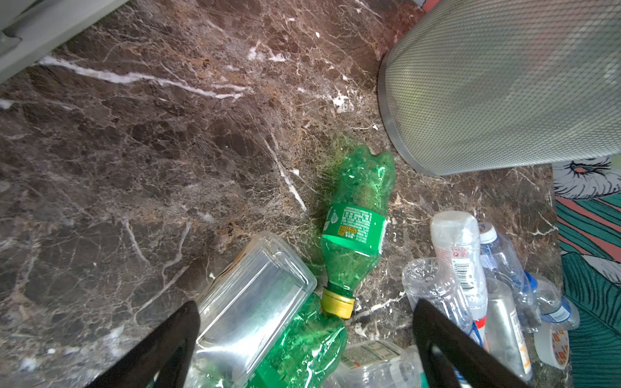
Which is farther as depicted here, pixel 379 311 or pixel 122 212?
pixel 379 311

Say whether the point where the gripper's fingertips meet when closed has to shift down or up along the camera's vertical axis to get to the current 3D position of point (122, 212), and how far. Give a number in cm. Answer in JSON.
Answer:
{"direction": "up", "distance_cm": 3.2}

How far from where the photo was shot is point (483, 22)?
0.643 ft

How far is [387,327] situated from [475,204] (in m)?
0.283

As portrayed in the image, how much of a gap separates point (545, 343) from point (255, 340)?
60.9 cm

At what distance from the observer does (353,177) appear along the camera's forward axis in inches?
8.90

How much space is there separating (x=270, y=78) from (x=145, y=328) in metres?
0.244

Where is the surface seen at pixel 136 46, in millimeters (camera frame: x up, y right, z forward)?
(115, -145, 189)

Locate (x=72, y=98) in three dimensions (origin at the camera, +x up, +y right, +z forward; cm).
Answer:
(6.3, -17.7, 16.6)

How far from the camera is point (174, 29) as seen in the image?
20.5 cm

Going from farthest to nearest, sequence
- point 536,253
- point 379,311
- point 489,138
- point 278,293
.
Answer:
point 536,253, point 379,311, point 489,138, point 278,293

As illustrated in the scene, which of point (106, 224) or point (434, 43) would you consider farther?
point (434, 43)

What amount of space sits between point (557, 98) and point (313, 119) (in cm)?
21.1

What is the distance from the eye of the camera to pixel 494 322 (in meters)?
0.312

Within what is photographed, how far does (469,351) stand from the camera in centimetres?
6.6

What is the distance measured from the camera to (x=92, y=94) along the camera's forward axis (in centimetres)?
17.2

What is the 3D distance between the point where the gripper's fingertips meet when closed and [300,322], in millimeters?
98

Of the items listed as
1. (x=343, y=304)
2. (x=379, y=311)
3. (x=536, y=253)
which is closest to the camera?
(x=343, y=304)

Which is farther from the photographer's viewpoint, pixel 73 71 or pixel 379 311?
pixel 379 311

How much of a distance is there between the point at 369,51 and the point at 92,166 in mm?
347

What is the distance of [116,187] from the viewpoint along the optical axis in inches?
6.76

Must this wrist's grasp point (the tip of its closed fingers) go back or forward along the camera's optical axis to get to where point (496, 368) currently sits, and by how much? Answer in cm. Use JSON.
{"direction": "back", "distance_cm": 3.4}

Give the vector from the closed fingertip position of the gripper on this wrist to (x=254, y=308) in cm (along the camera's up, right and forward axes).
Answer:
(-2.9, -3.4, 5.9)

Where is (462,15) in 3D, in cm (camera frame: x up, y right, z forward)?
(15.8, 15.6, 21.4)

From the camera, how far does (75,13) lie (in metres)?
0.165

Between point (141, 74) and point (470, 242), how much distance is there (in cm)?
39.2

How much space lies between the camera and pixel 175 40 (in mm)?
204
